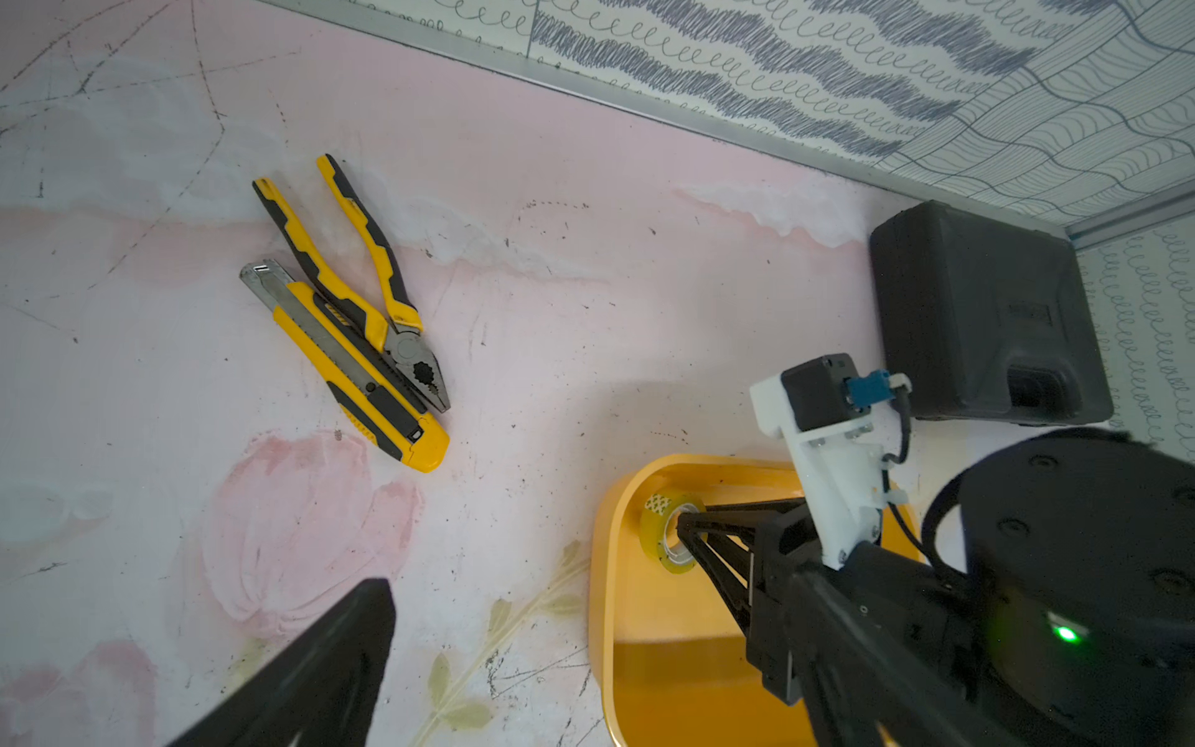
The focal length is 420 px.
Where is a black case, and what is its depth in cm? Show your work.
Pixel: (981, 299)
Endpoints: (973, 215), (1004, 420)
Apparent span = sqrt((1004 - 973)**2 + (420 - 215)**2) = 207 px
True span ~ 18.3 cm
Depth = focal length * true span / apparent span = 420 * 18.3 / 207 = 37.1 cm
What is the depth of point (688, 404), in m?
0.34
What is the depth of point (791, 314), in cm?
39.4
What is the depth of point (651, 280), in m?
0.35
